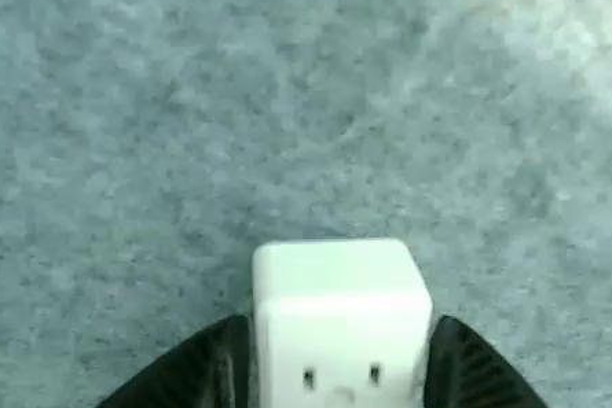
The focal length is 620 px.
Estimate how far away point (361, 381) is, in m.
0.12
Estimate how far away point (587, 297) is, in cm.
14.6
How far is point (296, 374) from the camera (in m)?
0.12
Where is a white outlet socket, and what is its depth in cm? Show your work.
Position in the image: (339, 290)
Endpoints: (257, 364), (422, 358)
Apparent span = sqrt((422 - 257)^2 + (364 - 358)^2) = 165 px
Actual span: about 3.1 cm
Depth = focal length * actual span / apparent span = 620 * 3.1 / 165 = 11.6 cm
